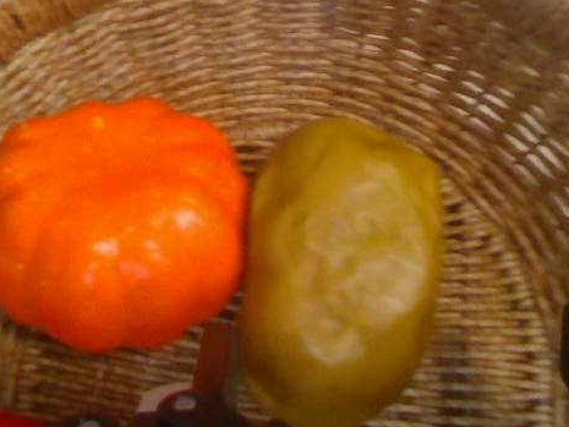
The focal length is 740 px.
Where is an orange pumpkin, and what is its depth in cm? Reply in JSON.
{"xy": [113, 202], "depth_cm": 19.3}
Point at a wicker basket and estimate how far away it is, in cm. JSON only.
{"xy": [420, 29], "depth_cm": 23.4}
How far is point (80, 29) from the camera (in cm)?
23.7
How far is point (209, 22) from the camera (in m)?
0.246
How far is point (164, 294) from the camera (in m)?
0.194
